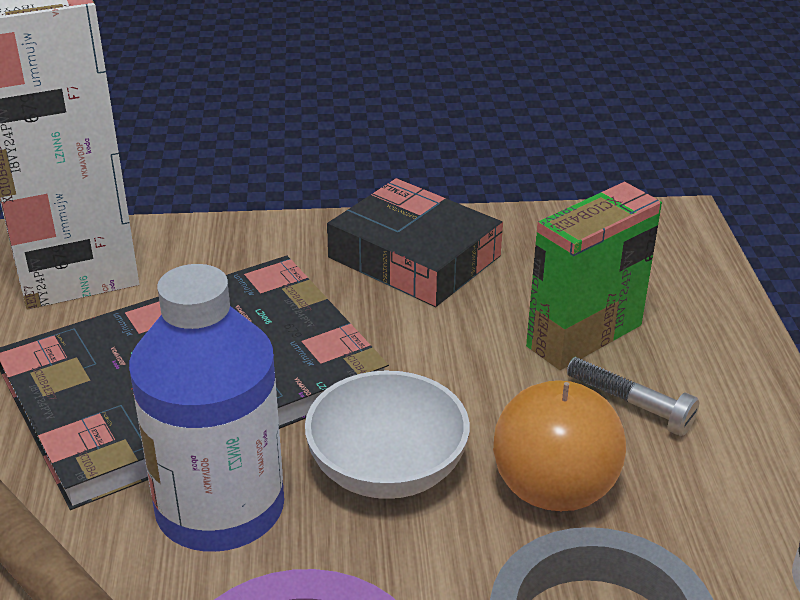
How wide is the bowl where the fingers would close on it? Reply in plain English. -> I'd say 8.1 cm.
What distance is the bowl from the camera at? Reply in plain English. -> Roughly 61.2 cm from the viewpoint.
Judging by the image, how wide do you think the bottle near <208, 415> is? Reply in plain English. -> Maybe 6.2 cm.
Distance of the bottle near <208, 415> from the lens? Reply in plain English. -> It's 49.9 cm away.
